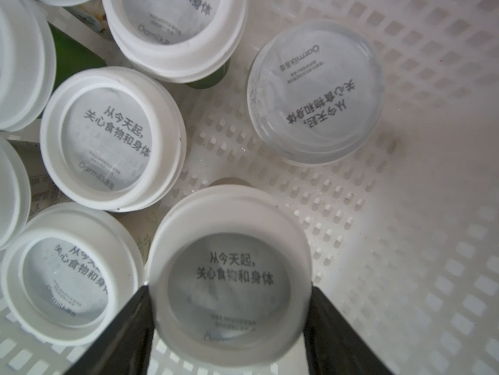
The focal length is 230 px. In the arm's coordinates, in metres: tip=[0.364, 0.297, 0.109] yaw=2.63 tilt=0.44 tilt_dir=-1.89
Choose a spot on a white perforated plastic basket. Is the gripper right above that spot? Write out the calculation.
White perforated plastic basket: pixel (426, 218)
Going straight down, the gripper lands at: (225, 298)
Gap right in the picture ≈ 0.120 m
Gap up in the picture ≈ 0.019 m
Picture right, in the arm's axes = (cos(yaw), sin(yaw)) = (cos(2.63), sin(2.63)) = (-0.872, 0.490)
Picture up, in the arm's axes = (-sin(yaw), cos(yaw)) = (-0.490, -0.872)
Move = gap right × picture right + gap up × picture up = 0.120 × (-0.872, 0.490) + 0.019 × (-0.490, -0.872) = (-0.114, 0.042) m
Target = tip + move = (0.364, 0.297) + (-0.114, 0.042) = (0.250, 0.339) m
Distance to move = √((-0.114)² + 0.042²) = 0.121 m
Lined up (within 0.02 m)? 0.121 ≥ 0.02, so no
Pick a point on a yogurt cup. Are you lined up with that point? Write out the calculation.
Yogurt cup: pixel (177, 6)
Going straight down, the gripper lands at: (225, 298)
Gap right in the picture ≈ -0.026 m
Gap up in the picture ≈ 0.122 m
Picture right, in the arm's axes = (cos(yaw), sin(yaw)) = (cos(2.63), sin(2.63)) = (-0.872, 0.490)
Picture up, in the arm's axes = (-sin(yaw), cos(yaw)) = (-0.490, -0.872)
Move = gap right × picture right + gap up × picture up = -0.026 × (-0.872, 0.490) + 0.122 × (-0.490, -0.872) = (-0.037, -0.119) m
Target = tip + move = (0.364, 0.297) + (-0.037, -0.119) = (0.327, 0.178) m
Distance to move = √((-0.037)² + (-0.119)²) = 0.125 m
Lined up (within 0.02 m)? 0.125 ≥ 0.02, so no
